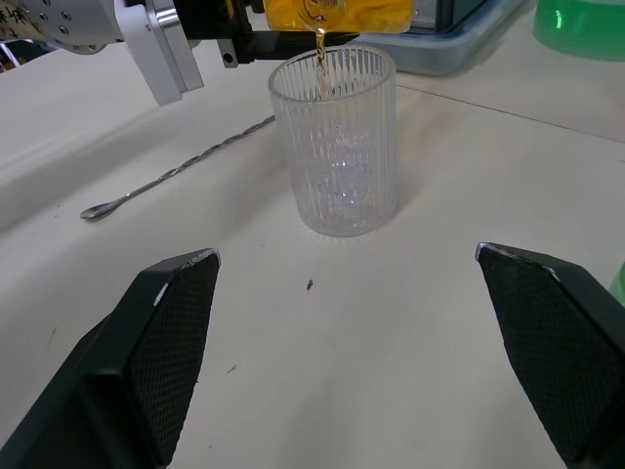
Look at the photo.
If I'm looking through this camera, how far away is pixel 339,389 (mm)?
177 mm or so.
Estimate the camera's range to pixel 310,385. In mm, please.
Roughly 181 mm from the viewpoint.
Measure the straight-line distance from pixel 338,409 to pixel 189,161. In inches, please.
Approximately 9.6 in.
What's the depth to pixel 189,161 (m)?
The camera is 0.334 m from pixel 189,161.
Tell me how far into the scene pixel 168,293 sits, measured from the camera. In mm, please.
71 mm from the camera.
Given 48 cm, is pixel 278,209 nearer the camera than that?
Yep
